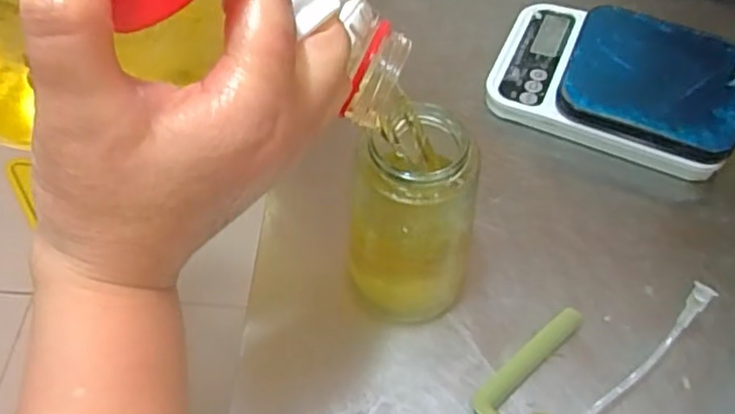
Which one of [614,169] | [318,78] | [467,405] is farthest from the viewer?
[614,169]

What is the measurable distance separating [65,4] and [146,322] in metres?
0.099

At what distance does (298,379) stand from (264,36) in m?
0.257

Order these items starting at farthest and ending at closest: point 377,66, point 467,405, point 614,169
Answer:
point 614,169, point 467,405, point 377,66

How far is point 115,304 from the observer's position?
20.0cm

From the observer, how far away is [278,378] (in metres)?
0.403

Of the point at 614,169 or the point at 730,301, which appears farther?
the point at 614,169

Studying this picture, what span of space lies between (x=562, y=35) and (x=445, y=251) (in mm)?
283

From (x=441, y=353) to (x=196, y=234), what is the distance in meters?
0.234

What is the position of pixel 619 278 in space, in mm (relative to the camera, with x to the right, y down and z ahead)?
(171, 49, 446)

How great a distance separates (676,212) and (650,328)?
0.106 m

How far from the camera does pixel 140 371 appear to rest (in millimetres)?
203

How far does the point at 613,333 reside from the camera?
425 mm

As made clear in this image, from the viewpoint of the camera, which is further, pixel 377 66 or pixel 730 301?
pixel 730 301

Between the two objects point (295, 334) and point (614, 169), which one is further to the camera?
point (614, 169)

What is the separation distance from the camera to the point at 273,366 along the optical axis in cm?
40.7

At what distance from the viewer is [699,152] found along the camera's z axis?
47.5 centimetres

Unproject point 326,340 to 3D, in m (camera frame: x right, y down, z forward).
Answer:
(-0.026, 0.085, 0.415)

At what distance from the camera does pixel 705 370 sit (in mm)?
409

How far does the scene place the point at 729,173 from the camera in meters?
0.508

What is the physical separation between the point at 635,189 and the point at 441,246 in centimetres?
21.2

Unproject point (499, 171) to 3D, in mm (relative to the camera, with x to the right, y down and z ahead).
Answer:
(99, -27, 492)

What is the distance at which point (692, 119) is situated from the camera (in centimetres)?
48.6
